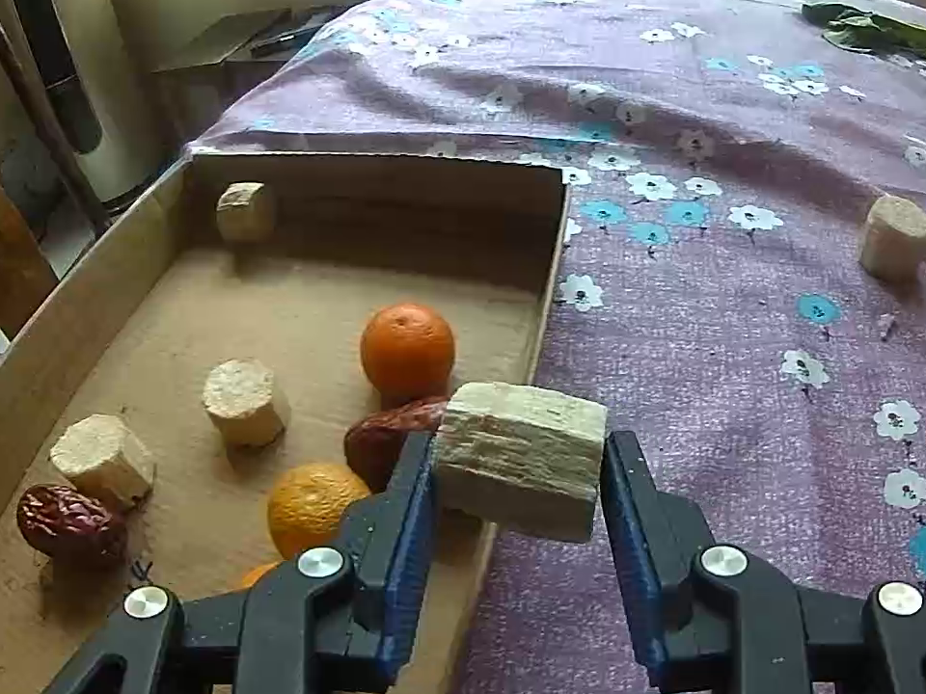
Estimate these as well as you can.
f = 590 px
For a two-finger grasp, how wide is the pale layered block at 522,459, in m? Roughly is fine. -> Maybe 0.03 m.
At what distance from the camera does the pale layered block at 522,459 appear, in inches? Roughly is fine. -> 4 in, roughly.
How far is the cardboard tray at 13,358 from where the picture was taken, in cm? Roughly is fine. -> Its depth is about 18 cm.
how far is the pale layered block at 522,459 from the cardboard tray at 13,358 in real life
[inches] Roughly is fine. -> approx 9 in
